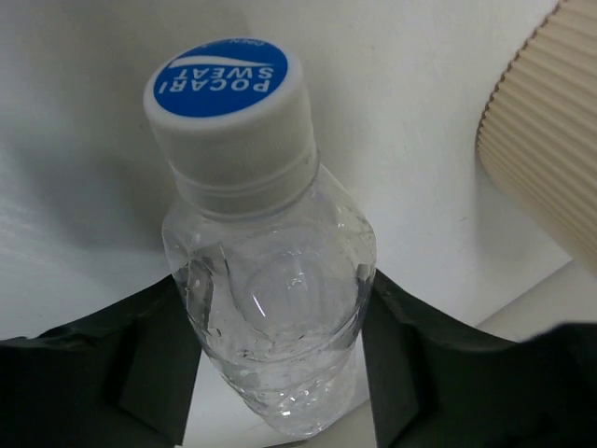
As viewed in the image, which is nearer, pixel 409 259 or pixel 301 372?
pixel 301 372

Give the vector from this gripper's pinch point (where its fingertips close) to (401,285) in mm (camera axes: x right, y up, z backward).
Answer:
(83, -27, -125)

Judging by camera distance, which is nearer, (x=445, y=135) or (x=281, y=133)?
(x=281, y=133)

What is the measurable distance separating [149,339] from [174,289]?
0.072ft

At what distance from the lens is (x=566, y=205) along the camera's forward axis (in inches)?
5.70

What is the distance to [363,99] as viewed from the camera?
0.131 metres

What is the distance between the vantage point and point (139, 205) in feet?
0.397

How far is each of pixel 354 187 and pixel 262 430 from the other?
342mm

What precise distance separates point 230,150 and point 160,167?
0.045 metres

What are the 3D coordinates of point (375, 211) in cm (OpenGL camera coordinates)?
(3.9, 0.8, -18.8)

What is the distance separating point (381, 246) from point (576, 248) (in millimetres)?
94

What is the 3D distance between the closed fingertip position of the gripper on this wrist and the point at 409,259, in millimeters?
128

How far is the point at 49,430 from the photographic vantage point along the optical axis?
59 millimetres

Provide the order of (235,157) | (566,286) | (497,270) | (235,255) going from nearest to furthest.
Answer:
(235,157)
(235,255)
(497,270)
(566,286)

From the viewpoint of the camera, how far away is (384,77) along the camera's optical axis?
0.129m

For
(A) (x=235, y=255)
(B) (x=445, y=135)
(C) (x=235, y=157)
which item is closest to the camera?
(C) (x=235, y=157)

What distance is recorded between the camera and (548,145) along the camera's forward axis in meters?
0.143

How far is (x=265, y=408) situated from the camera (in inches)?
5.77

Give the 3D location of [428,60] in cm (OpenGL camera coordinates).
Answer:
(4.7, 6.1, -13.2)

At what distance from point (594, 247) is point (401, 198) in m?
0.082

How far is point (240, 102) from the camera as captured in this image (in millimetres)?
78

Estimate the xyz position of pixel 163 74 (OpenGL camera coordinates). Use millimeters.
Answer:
(-31, 36, -84)

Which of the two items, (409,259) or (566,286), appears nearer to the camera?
(409,259)

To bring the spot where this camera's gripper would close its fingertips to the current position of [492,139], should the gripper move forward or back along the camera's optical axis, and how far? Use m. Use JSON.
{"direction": "forward", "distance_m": 0.020}

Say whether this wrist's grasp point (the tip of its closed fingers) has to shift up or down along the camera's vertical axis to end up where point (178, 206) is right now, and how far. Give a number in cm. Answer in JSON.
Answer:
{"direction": "up", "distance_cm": 2.3}

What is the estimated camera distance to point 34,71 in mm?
83

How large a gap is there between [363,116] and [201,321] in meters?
0.092
